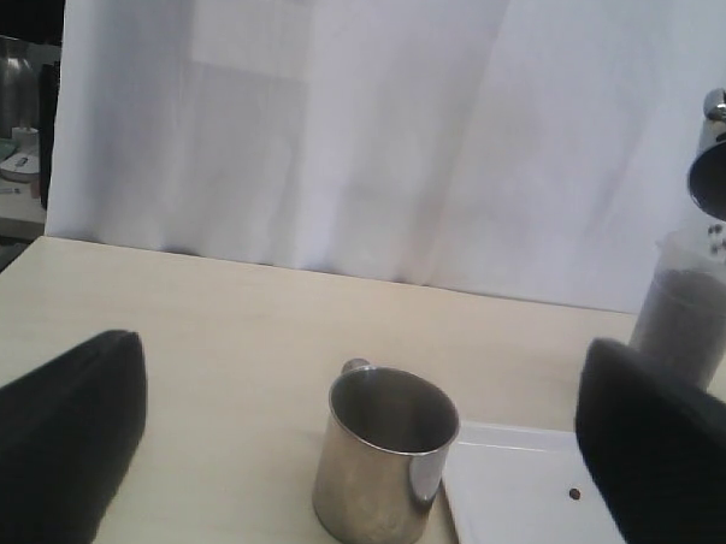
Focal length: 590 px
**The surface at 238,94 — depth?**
61.8 cm

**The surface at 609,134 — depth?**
67.4 cm

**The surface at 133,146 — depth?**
63.5 cm

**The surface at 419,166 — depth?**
67.0 cm

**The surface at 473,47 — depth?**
62.1 cm

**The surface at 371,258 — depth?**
71.7 cm

